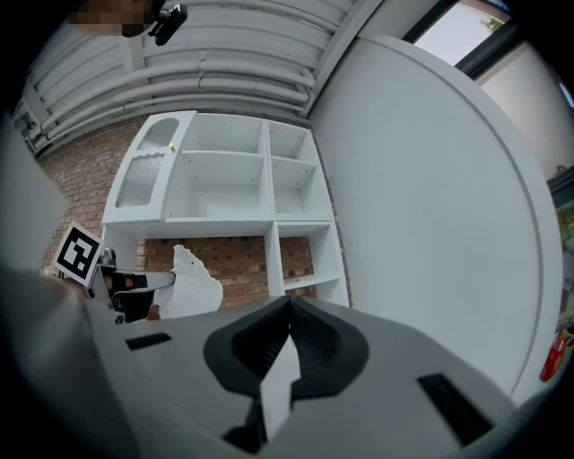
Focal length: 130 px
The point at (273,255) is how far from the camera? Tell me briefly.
52.1 cm, roughly.

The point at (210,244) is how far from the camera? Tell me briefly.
68.2 cm, roughly.

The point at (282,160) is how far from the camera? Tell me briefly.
62.6 cm, roughly.

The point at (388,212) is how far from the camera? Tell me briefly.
61.6 cm, roughly.

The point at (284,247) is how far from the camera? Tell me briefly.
82.3 cm, roughly.

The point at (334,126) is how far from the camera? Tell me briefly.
97.5 cm, roughly.

